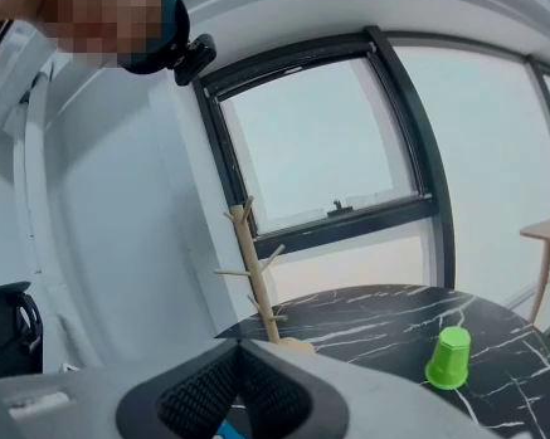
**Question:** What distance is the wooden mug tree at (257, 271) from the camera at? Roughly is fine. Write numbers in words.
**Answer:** Thirteen inches.

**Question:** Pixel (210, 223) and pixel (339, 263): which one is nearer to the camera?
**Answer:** Pixel (210, 223).

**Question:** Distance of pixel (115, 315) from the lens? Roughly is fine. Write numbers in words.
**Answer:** Twenty-four inches.

